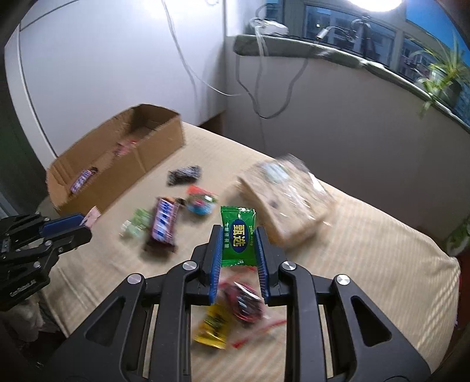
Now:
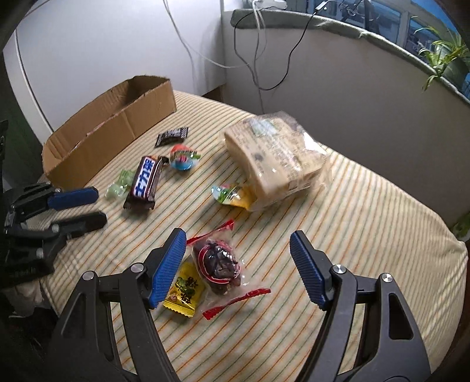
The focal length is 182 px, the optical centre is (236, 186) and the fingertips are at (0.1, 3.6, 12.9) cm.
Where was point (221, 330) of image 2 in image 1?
[247, 356]
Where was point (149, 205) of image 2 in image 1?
[169, 248]
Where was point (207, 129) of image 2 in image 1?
[219, 169]
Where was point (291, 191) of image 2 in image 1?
[305, 236]
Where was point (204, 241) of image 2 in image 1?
[230, 284]
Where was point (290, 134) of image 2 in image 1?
[302, 181]
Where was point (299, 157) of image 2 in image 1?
[311, 205]
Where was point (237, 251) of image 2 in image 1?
[258, 289]
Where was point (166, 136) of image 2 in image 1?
[179, 175]
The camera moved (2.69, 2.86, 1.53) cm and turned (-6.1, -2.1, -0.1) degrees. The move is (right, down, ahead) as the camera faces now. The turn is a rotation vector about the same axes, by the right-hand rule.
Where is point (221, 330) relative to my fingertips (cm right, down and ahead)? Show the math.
Match in image 1: (247, 356)
Lens distortion: too large to triangulate
Depth by eye ≈ 11.3 cm
Right of the camera ≈ -1.2 cm
Down from the camera ≈ 11.7 cm
From the fingertips = (right, down, depth) - fingertips = (-1.2, 11.7, 11.3) - (0.1, 3.6, 12.9) = (-1.3, 8.1, -1.6) cm
Between the fingers? no
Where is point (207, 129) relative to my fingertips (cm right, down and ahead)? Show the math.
Match in image 1: (219, 169)
Lens distortion: too large to triangulate
Depth by eye ≈ 25.9 cm
Right of the camera ≈ -4.2 cm
Down from the camera ≈ -8.4 cm
From the fingertips = (right, down, depth) - fingertips = (-4.2, -8.4, 25.9) - (0.1, 3.6, 12.9) = (-4.3, -12.0, 13.0) cm
Between the fingers? no
